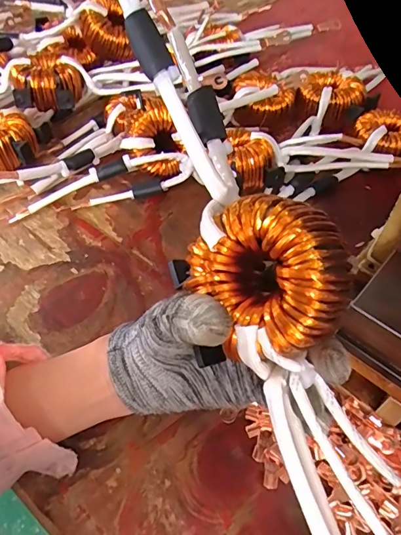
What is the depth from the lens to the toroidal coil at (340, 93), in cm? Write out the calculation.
Edges: (299, 90), (366, 90)
Actual size parallel to the image plane ≈ 8.2 cm
Apparent size = 366 - 299 = 67 px
Focal length ≈ 410 px
Depth = focal length * actual size / apparent size = 410 * 8.2 / 67 = 50.2 cm
